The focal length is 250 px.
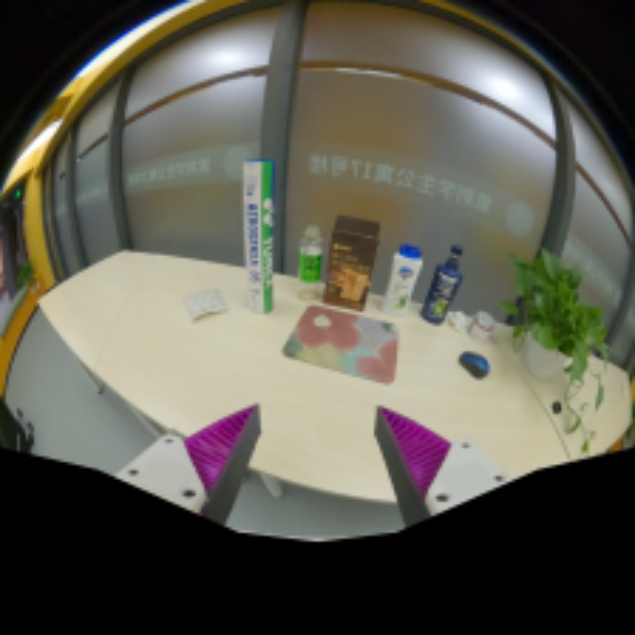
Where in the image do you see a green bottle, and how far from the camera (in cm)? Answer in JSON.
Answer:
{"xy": [310, 265], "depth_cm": 64.0}

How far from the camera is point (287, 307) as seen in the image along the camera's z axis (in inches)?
26.89

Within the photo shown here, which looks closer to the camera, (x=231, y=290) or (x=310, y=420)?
(x=310, y=420)

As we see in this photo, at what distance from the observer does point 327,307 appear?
27.26 inches

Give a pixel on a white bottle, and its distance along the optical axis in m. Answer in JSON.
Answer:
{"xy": [406, 276], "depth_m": 0.607}

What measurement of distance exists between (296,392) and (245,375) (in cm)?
11.3

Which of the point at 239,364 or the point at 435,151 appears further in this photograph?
the point at 435,151

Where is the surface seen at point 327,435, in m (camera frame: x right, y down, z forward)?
(0.017, 0.208, 0.401)

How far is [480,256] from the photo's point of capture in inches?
27.16

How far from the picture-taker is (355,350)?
1.872 feet

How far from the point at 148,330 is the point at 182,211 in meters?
0.58

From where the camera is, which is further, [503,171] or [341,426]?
[503,171]

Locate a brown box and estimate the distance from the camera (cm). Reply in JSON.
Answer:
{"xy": [352, 262], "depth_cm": 60.7}

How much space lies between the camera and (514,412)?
1.396ft

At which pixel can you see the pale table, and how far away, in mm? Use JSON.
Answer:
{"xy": [171, 347], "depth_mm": 522}

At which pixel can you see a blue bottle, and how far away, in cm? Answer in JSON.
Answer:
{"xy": [446, 282], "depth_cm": 58.8}

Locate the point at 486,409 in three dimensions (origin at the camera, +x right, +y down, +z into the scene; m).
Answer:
(0.387, 0.214, 0.441)

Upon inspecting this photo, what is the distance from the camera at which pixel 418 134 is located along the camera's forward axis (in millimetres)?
528

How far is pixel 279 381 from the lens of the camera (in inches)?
19.20

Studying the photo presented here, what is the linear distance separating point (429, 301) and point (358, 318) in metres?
0.21

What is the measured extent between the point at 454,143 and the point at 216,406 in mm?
910

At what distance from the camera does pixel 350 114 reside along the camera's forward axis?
0.54m

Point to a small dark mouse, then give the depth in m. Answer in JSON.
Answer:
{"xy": [474, 361], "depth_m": 0.517}
